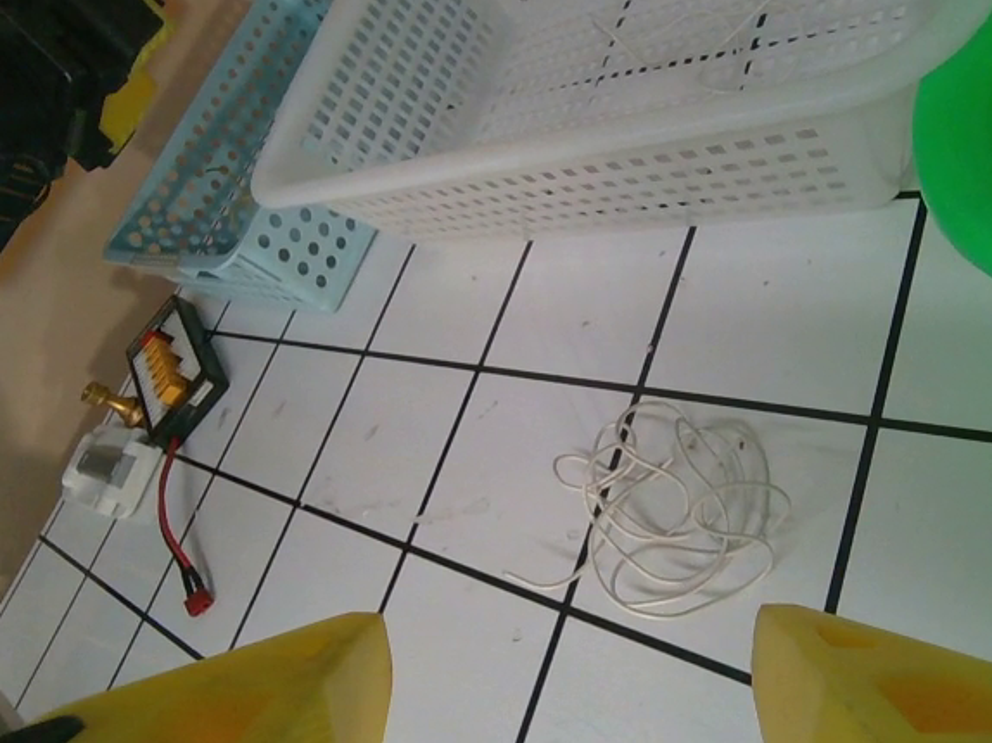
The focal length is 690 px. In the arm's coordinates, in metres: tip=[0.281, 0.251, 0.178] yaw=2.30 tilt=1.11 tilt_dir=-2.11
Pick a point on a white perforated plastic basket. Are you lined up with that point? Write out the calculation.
White perforated plastic basket: pixel (605, 171)
Spot straight below the gripper: (838, 741)
Offset right in the picture ≈ -0.027 m
Offset up in the picture ≈ 0.198 m
Picture right, in the arm's axes = (cos(yaw), sin(yaw)) = (cos(2.30), sin(2.30)) = (-0.666, 0.746)
Picture up, in the arm's axes = (-sin(yaw), cos(yaw)) = (-0.746, -0.666)
Move = offset right · picture right + offset up · picture up = -0.027 · (-0.666, 0.746) + 0.198 · (-0.746, -0.666) = (-0.130, -0.152) m
New position = tip + move = (0.281, 0.251) + (-0.130, -0.152) = (0.151, 0.099) m
Length of the move = √((-0.130)² + (-0.152)²) = 0.200 m
Lined up (within 0.02 m)? 0.200 ≥ 0.02, so no
